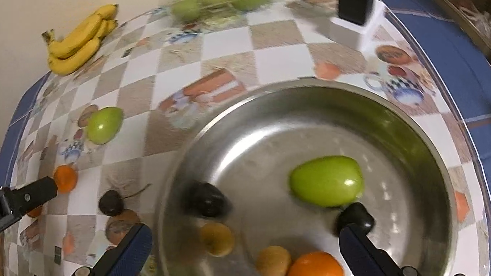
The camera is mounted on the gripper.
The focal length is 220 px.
Q1. To put the green apple dead centre, is aiming the camera a bit more to the right the correct fix?
[1] yes [2] no
A1. [1] yes

Q2. Which side of the image centre has room free of the steel bowl at (402, 172), right or left?
[1] right [2] left
A2. [2] left

